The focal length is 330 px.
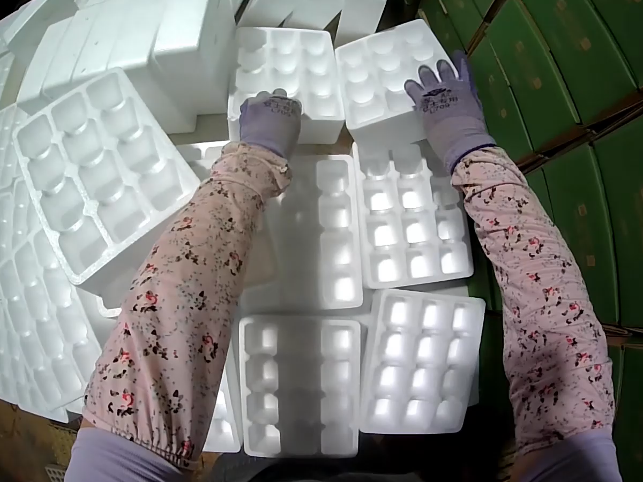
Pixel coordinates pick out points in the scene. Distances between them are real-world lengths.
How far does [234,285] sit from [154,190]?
18.3 cm

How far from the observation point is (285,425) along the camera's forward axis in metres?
0.46

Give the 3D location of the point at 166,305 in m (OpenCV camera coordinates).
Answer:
(-0.109, 0.046, 0.210)

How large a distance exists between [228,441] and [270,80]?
616 millimetres

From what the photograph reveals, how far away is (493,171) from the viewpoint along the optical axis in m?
0.29

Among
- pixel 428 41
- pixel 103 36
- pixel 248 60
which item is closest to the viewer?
pixel 103 36

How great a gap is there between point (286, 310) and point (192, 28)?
1.421 ft

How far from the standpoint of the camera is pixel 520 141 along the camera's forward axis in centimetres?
34.9

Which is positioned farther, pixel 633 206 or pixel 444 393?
pixel 444 393

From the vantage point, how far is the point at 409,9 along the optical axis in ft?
1.83

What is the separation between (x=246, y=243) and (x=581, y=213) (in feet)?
1.13

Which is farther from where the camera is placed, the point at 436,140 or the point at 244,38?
the point at 244,38

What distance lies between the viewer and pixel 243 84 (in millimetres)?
506

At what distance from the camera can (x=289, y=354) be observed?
0.48m

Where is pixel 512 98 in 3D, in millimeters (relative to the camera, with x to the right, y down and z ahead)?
(246, -180, 342)

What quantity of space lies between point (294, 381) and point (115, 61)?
543 millimetres

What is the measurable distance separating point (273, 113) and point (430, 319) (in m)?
0.43

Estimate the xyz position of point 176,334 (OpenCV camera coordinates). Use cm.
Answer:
(-9.8, 6.4, 20.3)

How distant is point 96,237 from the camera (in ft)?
1.07

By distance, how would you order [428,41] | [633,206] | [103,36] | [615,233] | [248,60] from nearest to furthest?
[633,206]
[615,233]
[103,36]
[428,41]
[248,60]

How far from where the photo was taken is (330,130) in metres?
0.51

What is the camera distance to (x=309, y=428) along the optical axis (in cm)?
46.1

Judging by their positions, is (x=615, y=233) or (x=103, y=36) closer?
(x=615, y=233)
